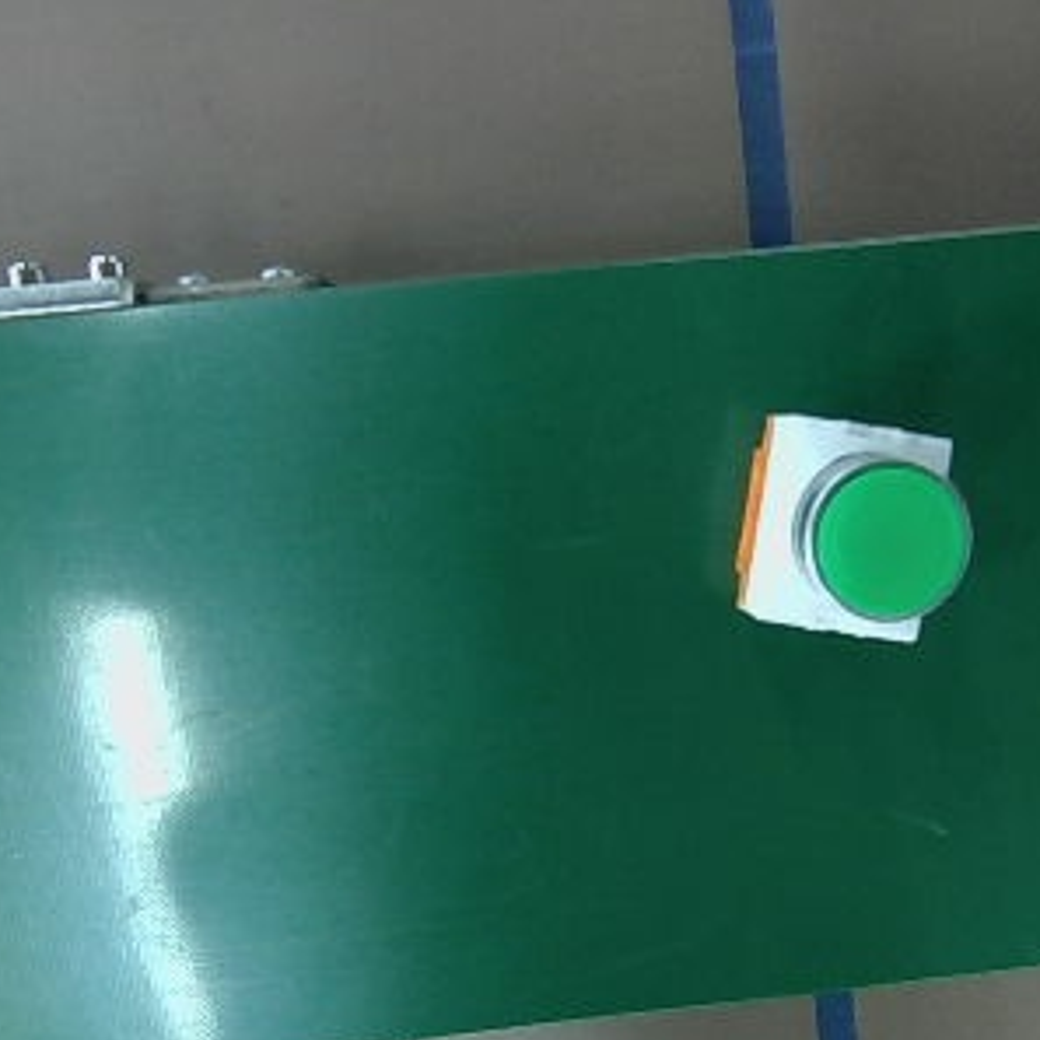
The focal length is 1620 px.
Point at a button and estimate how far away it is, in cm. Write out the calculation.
Pixel: (852, 534)
Edges: (810, 542), (968, 542)
Apparent size = 968 - 810 = 158 px
Actual size ≈ 2.7 cm
Distance from the camera = focal length · actual size / apparent size = 1620 · 2.7 / 158 = 27.7 cm
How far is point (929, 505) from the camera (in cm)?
27.7
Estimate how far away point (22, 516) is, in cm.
30.8
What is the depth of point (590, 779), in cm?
32.7
